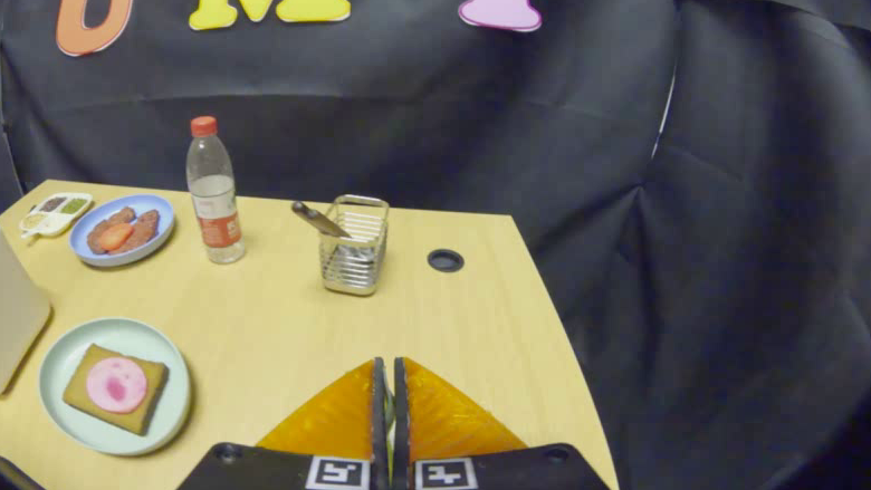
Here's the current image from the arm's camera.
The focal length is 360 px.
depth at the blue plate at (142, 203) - 22.4 in
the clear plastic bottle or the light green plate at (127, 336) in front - The light green plate
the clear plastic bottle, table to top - 8.9 in
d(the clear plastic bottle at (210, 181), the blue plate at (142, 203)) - 11.6 in
